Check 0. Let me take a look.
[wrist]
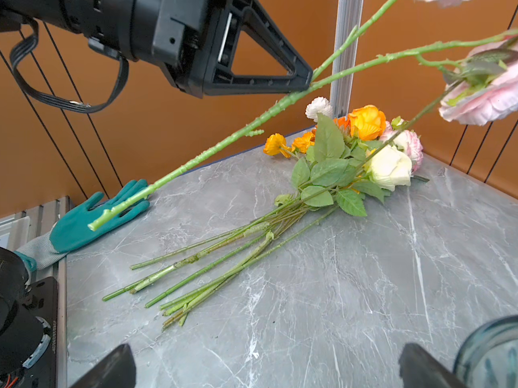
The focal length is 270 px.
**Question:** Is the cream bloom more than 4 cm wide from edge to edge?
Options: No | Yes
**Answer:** Yes

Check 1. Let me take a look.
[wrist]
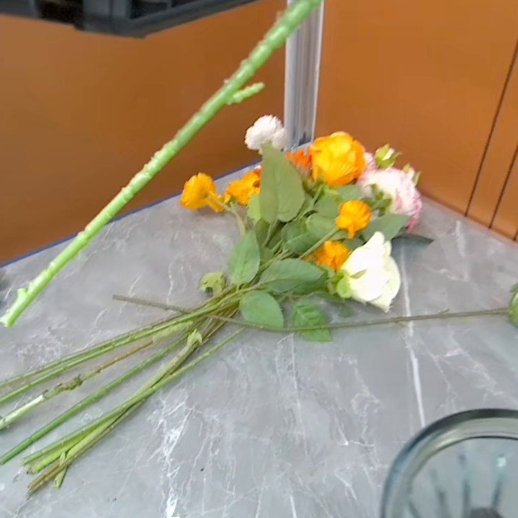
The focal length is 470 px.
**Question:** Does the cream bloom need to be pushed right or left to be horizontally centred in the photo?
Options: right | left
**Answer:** left

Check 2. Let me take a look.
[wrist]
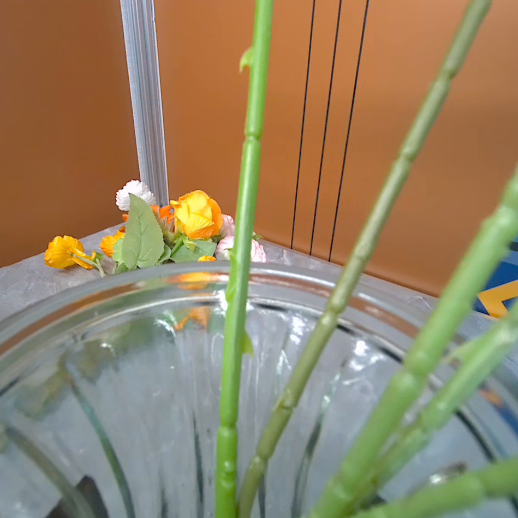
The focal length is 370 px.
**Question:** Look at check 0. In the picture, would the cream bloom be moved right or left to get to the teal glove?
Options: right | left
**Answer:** left

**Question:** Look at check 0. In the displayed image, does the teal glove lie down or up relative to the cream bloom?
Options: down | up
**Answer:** down

